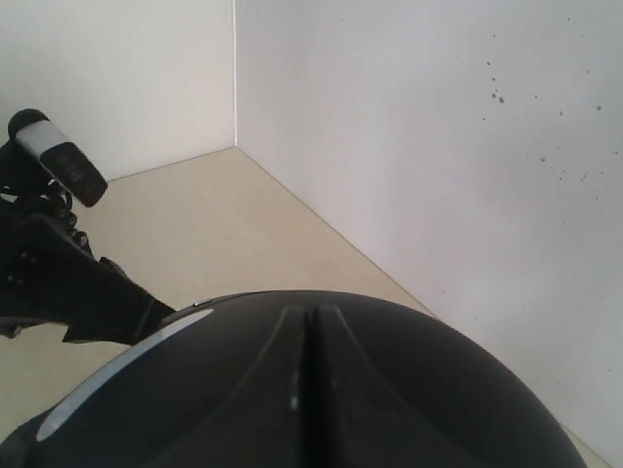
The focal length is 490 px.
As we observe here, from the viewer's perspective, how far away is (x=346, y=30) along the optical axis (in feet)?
1.870

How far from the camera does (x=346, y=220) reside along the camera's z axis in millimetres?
705

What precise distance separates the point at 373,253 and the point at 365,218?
51 mm

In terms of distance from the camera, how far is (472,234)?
53.3 centimetres

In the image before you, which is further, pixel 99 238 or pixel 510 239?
pixel 99 238

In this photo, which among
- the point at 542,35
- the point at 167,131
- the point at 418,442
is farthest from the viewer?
the point at 167,131

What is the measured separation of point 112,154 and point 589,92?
635 millimetres

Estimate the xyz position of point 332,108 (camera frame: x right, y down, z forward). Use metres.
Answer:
(0.028, -0.164, 0.641)

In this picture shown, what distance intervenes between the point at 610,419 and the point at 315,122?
47.8cm

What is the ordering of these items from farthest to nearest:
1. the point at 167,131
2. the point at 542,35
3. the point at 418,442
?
the point at 167,131 → the point at 542,35 → the point at 418,442

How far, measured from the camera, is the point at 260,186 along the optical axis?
0.796 metres

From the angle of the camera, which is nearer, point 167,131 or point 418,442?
point 418,442

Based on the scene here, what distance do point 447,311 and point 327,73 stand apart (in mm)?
333

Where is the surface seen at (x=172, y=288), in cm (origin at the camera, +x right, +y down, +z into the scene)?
(-17.2, 6.7, 61.6)

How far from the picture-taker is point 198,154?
2.807 ft

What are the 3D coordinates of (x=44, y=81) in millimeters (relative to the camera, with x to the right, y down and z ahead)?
(-343, -196, 636)

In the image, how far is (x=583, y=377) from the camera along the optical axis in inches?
19.27

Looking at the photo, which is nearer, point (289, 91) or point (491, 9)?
point (491, 9)

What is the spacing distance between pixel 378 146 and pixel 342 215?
0.472ft

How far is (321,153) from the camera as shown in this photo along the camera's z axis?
69.5 centimetres

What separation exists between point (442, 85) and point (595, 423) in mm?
366

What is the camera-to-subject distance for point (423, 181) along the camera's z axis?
56.0 cm

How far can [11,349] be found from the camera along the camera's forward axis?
1.746 feet
